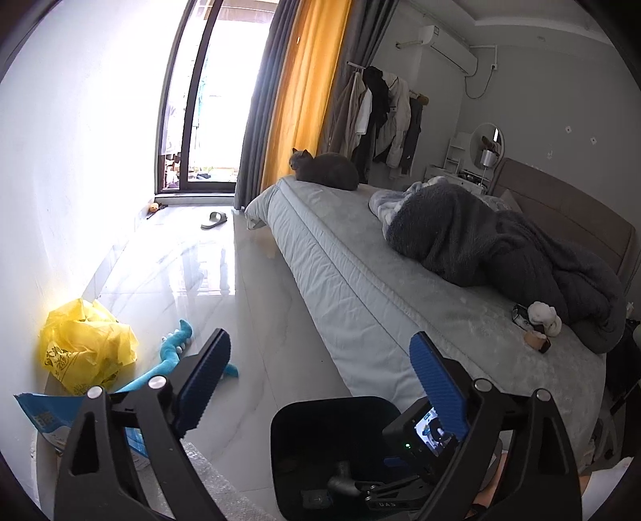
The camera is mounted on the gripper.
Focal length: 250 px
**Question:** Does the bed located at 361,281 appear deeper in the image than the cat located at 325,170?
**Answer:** nope

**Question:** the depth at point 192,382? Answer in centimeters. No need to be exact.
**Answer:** ~7 centimetres

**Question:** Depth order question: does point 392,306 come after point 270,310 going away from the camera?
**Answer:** nope

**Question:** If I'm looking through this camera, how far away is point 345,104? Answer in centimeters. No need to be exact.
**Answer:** ~154 centimetres

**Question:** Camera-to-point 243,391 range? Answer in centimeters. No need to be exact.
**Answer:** ~62 centimetres

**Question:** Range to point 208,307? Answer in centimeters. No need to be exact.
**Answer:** ~89 centimetres

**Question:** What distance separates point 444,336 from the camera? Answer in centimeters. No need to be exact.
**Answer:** ~33 centimetres

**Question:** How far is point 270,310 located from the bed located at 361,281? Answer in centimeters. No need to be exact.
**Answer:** ~55 centimetres

